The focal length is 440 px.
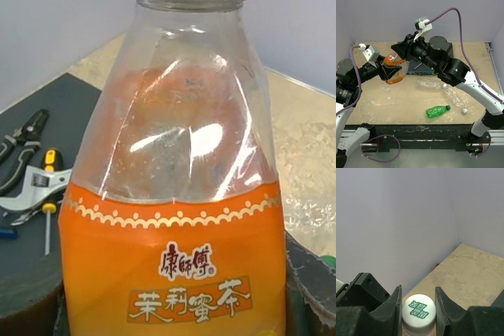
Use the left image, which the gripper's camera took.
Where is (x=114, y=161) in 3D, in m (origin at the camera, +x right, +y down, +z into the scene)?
(-0.010, -0.001, 0.085)

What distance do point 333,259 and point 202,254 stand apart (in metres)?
0.56

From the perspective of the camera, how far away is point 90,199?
0.276ft

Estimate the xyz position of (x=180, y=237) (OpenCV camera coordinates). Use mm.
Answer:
(2, 12, 79)

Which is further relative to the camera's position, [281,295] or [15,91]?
[15,91]

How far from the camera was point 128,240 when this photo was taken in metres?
0.08

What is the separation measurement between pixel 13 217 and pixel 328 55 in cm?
64.2

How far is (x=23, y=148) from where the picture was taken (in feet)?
2.15

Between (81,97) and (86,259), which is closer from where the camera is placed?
(86,259)

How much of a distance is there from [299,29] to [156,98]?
2.746 feet

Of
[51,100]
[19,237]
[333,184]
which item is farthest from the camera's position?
[51,100]

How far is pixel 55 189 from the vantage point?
58.5cm

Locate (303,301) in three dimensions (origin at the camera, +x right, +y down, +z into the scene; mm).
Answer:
(27, 27, 87)

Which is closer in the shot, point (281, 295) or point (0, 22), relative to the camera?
point (281, 295)

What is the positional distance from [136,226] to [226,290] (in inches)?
0.79

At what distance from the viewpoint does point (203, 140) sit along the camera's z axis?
0.08 meters

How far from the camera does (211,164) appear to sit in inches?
3.27

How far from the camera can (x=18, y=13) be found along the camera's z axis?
0.72 m

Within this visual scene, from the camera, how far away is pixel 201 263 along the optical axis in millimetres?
79

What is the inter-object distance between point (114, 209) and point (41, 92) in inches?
28.20

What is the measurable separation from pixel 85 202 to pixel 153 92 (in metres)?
0.03

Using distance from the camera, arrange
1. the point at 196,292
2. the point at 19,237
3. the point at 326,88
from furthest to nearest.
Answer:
the point at 326,88, the point at 19,237, the point at 196,292

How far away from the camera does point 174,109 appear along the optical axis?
0.280ft
